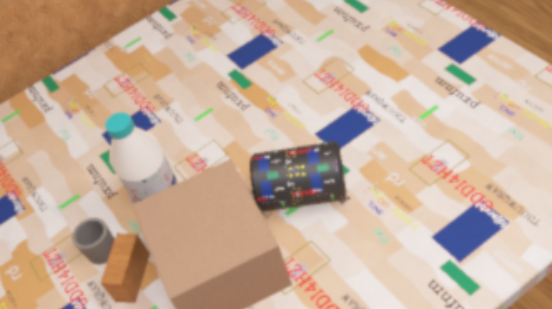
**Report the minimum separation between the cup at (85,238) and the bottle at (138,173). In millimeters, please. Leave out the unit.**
43

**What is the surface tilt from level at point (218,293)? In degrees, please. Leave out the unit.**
90

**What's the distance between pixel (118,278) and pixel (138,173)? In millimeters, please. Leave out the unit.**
123

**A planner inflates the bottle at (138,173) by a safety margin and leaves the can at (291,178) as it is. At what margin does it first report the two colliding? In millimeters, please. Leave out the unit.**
97

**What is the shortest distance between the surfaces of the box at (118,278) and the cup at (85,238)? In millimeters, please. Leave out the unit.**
17

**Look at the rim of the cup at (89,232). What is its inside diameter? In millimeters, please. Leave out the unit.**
37

